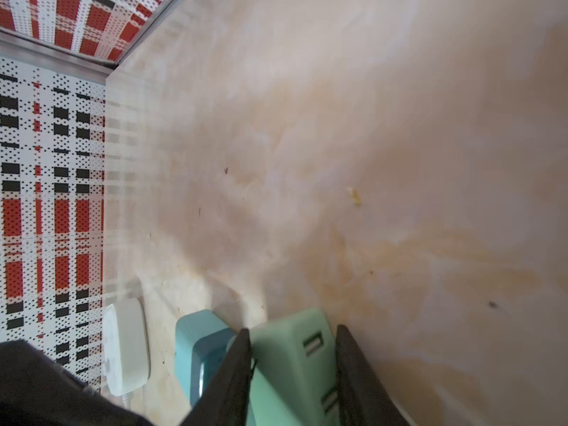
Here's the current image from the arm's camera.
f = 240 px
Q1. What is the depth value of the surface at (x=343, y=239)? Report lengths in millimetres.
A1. 98 millimetres, roughly.

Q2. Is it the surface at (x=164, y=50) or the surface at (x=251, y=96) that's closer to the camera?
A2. The surface at (x=251, y=96) is nearer the lens.

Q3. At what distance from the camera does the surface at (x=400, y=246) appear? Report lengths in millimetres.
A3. Approximately 82 millimetres.

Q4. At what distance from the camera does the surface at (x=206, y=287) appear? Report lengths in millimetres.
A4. Maybe 185 millimetres.

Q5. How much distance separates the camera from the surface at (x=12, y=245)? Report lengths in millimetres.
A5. Maybe 472 millimetres.

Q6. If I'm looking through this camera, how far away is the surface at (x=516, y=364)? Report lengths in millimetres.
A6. Roughly 62 millimetres.

